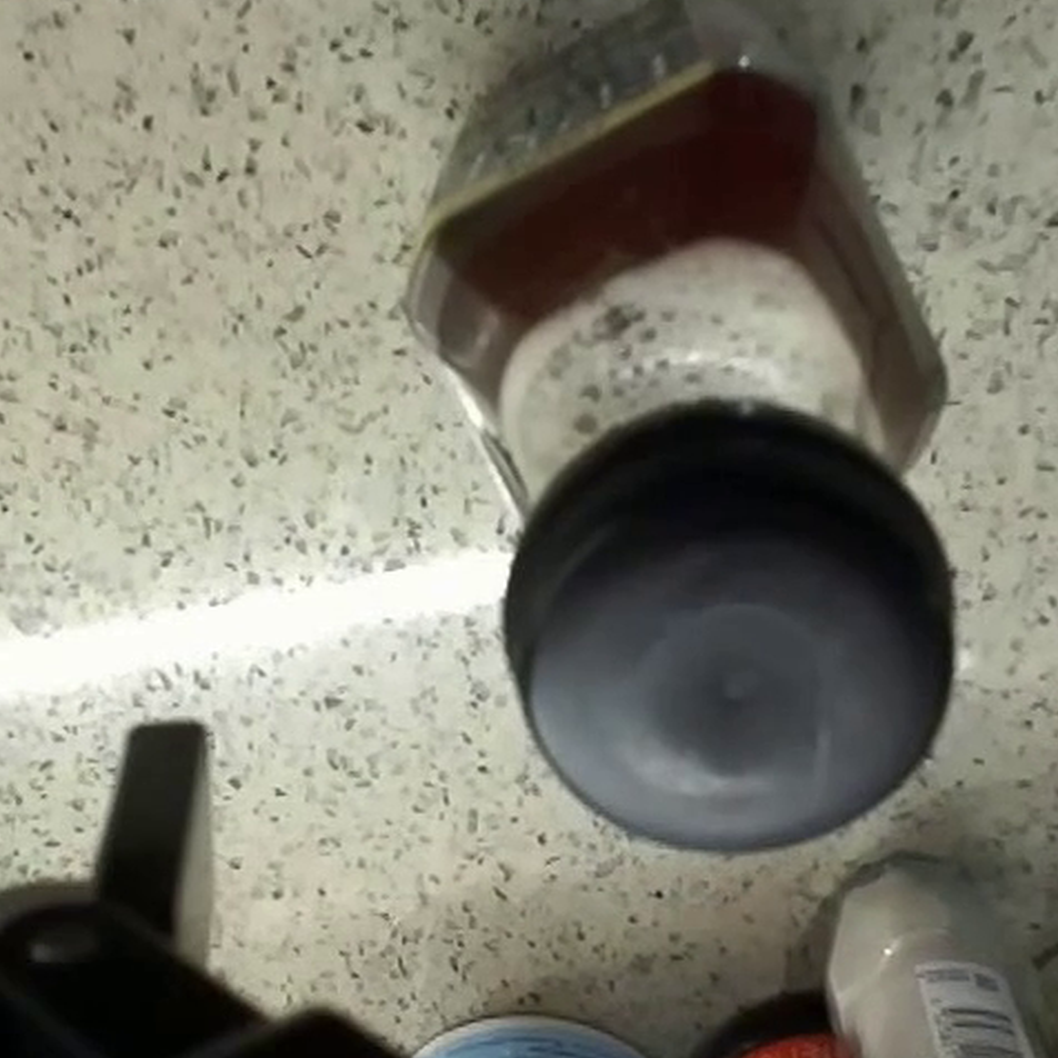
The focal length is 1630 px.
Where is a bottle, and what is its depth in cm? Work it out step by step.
Pixel: (925, 983)
Edges: (843, 1031), (1025, 979)
Size in pixels = √((1025 − 843)² + (1031 − 979)²) = 189 px
True size ≈ 4.1 cm
Depth = focal length × true size / size in pixels = 1630 × 4.1 / 189 = 35.4 cm
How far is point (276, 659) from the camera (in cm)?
39.6
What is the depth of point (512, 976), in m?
0.43
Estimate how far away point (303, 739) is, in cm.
40.6
